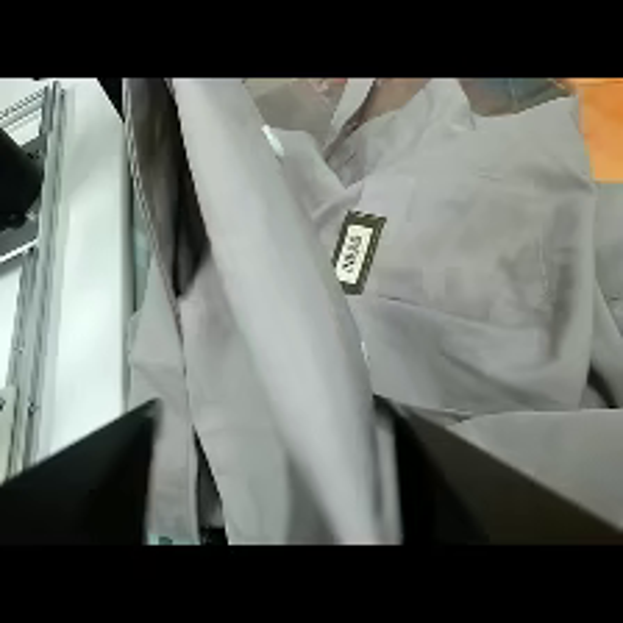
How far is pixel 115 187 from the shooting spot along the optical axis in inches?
25.05

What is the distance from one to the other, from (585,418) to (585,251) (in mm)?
114

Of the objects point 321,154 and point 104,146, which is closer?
point 321,154

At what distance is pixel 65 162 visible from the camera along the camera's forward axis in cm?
71.8

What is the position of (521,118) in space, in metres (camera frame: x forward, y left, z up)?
(0.399, -0.156, 0.142)

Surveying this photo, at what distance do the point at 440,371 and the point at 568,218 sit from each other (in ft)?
0.381

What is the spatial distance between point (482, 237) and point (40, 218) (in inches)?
17.93

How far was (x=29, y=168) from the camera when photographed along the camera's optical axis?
678 millimetres

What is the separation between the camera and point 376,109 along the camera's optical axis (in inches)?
19.00

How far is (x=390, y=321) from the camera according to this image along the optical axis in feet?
1.215

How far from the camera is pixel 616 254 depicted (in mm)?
343

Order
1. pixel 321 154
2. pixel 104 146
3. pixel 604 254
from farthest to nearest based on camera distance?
pixel 104 146 > pixel 321 154 > pixel 604 254

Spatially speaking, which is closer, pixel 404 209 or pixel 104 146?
pixel 404 209

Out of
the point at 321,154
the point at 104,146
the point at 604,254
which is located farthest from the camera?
the point at 104,146

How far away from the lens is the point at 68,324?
54.5 centimetres

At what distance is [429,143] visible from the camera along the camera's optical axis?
1.385ft

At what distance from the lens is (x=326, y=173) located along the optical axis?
467 millimetres

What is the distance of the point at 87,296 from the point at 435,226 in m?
0.308

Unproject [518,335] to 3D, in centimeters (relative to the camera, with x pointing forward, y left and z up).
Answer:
(33.4, -13.0, 0.6)

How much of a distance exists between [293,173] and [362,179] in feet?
0.214

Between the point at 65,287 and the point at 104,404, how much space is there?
0.160 meters

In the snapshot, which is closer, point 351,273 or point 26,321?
point 351,273

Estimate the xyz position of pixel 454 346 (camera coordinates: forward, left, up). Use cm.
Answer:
(34.2, -9.9, 0.0)
